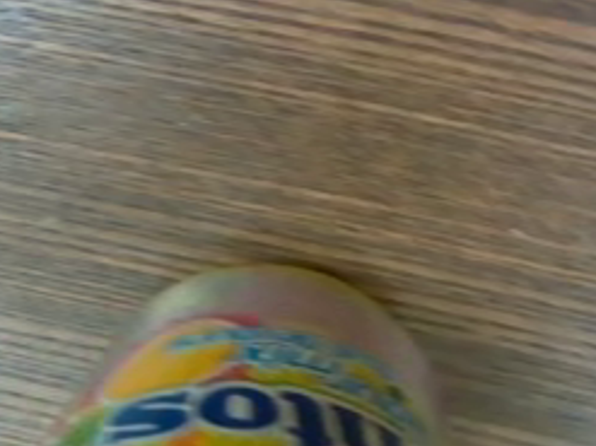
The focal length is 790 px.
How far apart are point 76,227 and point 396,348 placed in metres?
0.056

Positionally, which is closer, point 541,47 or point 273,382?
point 273,382

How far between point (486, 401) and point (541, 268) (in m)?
0.025

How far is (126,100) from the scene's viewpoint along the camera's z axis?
0.122 m

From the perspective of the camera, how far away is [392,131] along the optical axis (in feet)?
0.394

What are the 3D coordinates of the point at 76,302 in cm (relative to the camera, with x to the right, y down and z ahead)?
(-3.9, 1.4, 13.3)

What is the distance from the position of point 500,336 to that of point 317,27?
5.7 cm

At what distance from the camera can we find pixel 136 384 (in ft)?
0.299

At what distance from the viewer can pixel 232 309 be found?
10.8cm

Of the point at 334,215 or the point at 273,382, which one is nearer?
the point at 273,382

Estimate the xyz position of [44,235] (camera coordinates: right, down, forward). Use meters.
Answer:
(-0.043, 0.002, 0.130)

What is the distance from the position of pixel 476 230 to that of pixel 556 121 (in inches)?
0.76

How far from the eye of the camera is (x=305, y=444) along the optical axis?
7.7cm

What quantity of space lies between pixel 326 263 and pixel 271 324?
2.6cm

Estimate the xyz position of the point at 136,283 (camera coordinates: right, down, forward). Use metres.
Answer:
(-0.027, 0.010, 0.131)

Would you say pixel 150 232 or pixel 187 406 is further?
pixel 150 232

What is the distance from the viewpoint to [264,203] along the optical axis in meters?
0.125

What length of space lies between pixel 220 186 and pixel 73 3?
0.114 ft

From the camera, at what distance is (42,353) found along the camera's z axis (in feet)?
0.449

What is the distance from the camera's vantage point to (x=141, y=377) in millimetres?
92

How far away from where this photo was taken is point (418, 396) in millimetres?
109
